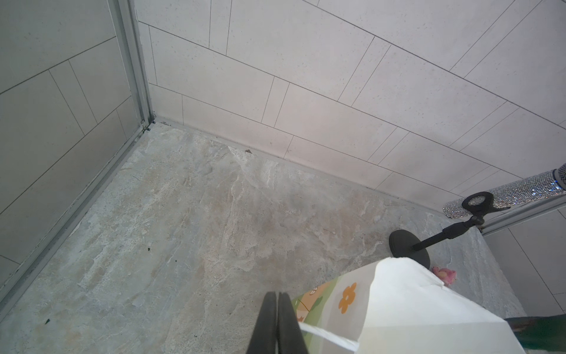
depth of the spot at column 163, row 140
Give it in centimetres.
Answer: That's 49.6 cm.
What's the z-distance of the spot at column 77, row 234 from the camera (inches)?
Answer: It's 13.2 in away.
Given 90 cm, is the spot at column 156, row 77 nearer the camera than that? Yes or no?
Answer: Yes
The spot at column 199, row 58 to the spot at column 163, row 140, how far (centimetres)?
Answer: My estimate is 20.1 cm.
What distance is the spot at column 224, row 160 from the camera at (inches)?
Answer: The camera is 20.4 in from the spot at column 224, row 160.
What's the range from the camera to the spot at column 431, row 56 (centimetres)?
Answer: About 38.6 cm from the camera.
